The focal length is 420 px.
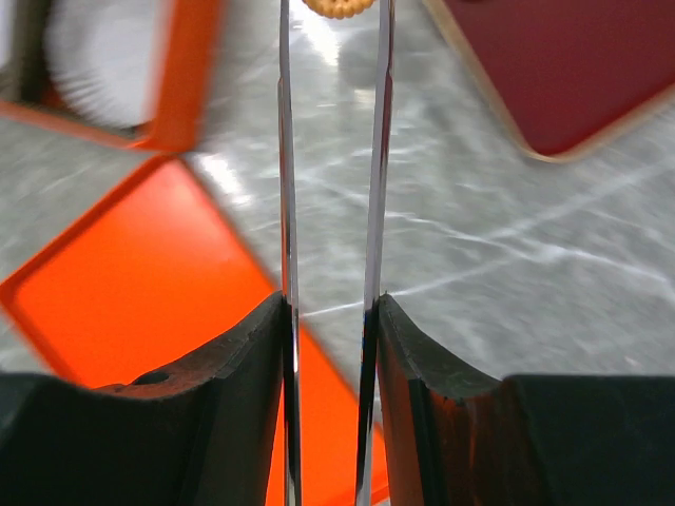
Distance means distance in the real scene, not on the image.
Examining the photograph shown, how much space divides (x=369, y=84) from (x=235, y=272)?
0.169 m

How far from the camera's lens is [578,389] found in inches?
1.27

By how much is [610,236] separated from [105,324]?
0.393 metres

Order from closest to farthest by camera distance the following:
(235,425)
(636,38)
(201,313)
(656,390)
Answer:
(656,390) → (235,425) → (636,38) → (201,313)

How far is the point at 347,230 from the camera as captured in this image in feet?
1.001

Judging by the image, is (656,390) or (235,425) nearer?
(656,390)

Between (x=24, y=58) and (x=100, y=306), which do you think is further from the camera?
(x=100, y=306)

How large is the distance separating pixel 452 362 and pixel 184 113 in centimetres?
25.7

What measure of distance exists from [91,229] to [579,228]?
36.7 cm

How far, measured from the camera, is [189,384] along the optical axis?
70 millimetres

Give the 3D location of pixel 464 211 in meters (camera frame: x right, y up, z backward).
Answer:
(0.084, 0.028, -0.293)

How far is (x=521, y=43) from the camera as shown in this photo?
26.5 cm

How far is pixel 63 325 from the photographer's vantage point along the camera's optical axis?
346 mm

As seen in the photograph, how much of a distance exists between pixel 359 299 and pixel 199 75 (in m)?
0.194

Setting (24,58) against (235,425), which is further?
(24,58)

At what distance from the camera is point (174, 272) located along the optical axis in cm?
32.6

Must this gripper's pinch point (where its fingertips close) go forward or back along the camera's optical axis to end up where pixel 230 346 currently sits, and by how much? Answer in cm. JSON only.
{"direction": "back", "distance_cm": 5.5}

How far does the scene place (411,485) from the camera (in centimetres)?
7.1

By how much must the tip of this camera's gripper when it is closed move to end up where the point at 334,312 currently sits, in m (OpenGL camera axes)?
(-0.003, -0.029, -0.170)

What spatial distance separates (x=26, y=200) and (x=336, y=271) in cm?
25.5

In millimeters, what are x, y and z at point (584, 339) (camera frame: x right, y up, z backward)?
(176, -66, -302)

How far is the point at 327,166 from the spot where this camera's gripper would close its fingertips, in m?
0.168

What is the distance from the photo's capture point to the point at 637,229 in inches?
11.14

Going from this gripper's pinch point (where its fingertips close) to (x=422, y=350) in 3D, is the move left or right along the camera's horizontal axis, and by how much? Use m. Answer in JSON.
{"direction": "right", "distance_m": 0.022}

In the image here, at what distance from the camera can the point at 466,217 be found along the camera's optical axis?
0.294 m

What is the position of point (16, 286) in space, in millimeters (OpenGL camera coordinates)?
(-274, -30, -342)

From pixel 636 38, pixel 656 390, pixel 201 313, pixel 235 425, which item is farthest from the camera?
pixel 201 313
